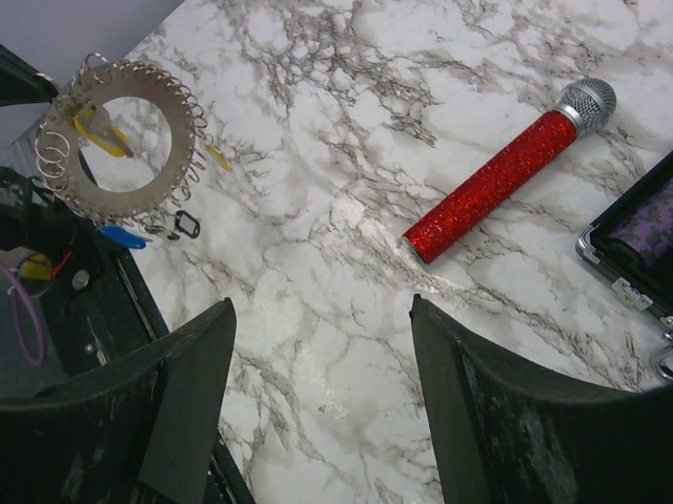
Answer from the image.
To get the red cylinder located at column 548, row 137 out of the picture by the longest sideways route, do I slide it right or left? Format: JSON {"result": "left"}
If I flick the red cylinder located at column 548, row 137 sideways toward whichever left-or-right border of the image is farthest, does it go right or left? Format: JSON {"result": "left"}
